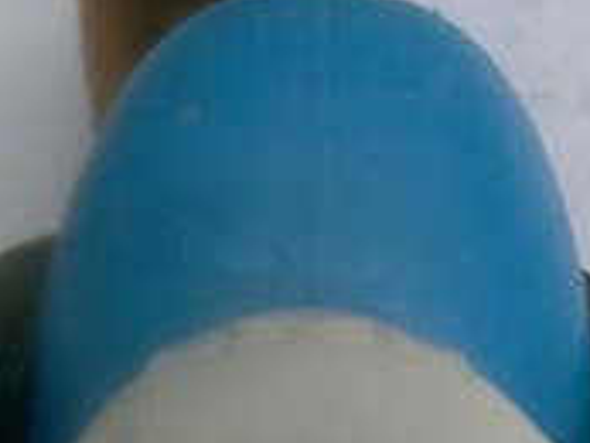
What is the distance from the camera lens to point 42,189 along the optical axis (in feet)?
1.330

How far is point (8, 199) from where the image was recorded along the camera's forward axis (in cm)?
40.6

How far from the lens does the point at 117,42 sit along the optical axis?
28.9cm

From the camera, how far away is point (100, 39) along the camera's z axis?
0.838 ft

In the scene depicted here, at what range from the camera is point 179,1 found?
1.241 feet

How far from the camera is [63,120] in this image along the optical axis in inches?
16.02

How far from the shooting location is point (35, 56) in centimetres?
40.9

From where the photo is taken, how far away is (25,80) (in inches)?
16.07

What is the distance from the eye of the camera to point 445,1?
0.409m

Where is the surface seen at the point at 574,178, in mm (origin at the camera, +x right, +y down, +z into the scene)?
(143, -22, 403)
